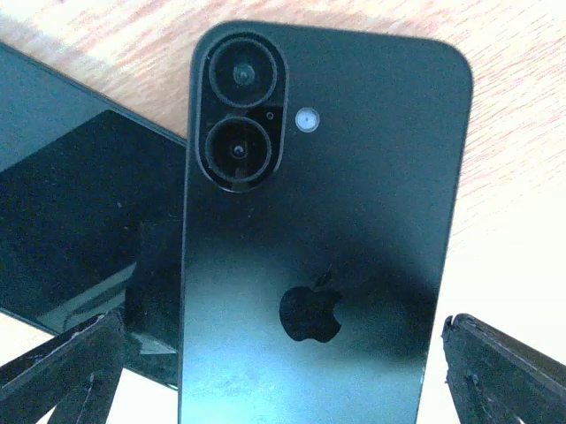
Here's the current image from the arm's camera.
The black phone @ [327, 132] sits 2.2 inches from the gripper's fingertips.
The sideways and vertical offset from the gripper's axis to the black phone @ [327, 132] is 0.4 inches to the right and 2.0 inches up.
